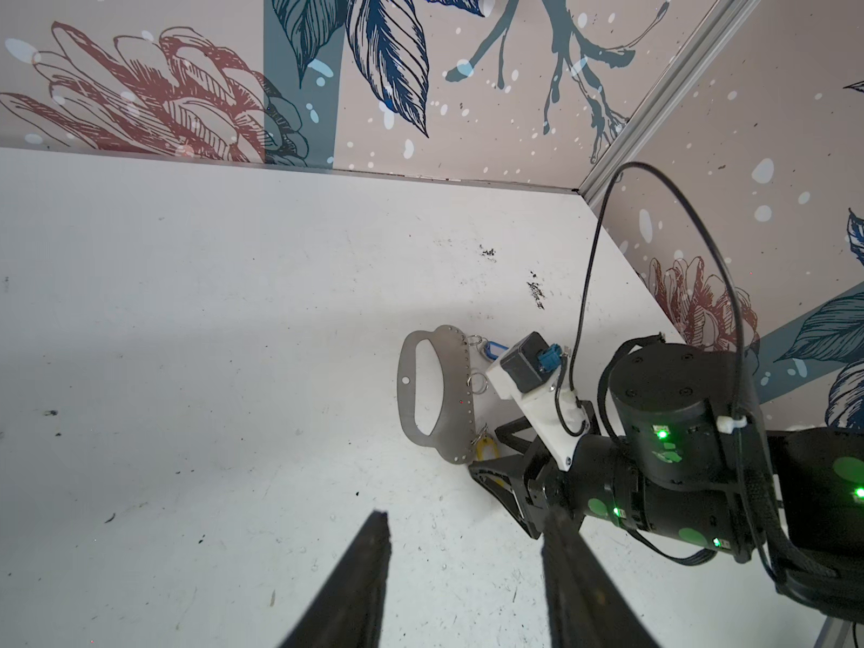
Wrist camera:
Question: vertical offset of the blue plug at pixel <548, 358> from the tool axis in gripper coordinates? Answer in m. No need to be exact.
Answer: 0.06 m down

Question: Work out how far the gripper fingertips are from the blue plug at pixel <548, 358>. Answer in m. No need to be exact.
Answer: 0.18 m

